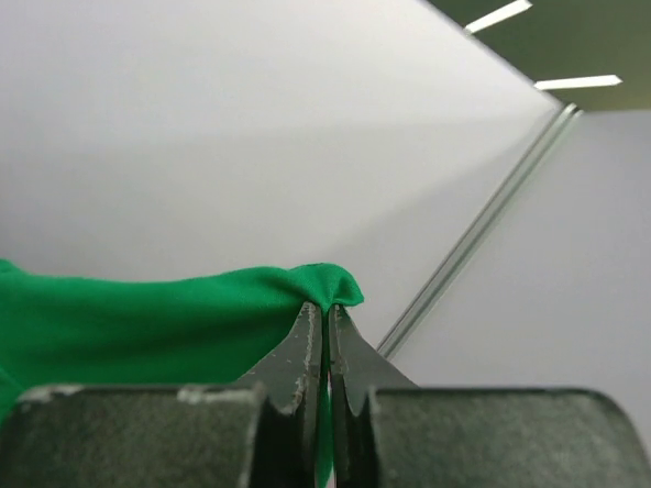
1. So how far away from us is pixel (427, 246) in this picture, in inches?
33.0in
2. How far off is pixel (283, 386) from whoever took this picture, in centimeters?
7.8cm
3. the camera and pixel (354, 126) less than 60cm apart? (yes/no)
no
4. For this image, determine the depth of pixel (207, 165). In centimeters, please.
76.3cm
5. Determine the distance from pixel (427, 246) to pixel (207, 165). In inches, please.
17.2in
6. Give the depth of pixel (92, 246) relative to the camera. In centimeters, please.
80.0cm
